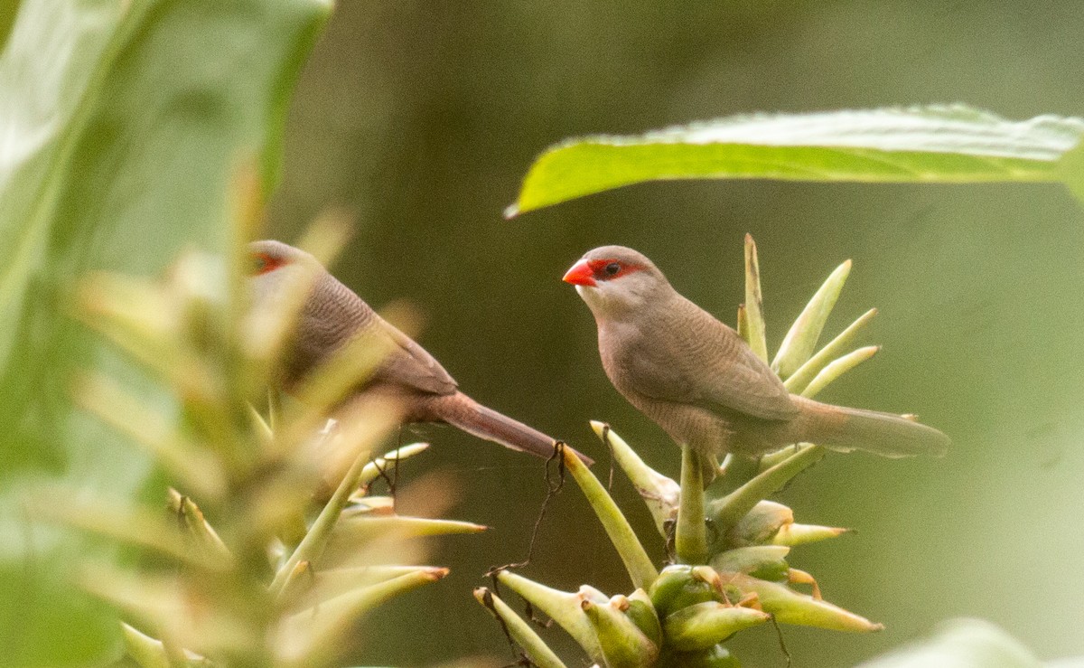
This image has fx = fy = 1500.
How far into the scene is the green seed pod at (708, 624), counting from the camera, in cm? 35.0
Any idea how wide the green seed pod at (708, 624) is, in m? 0.010
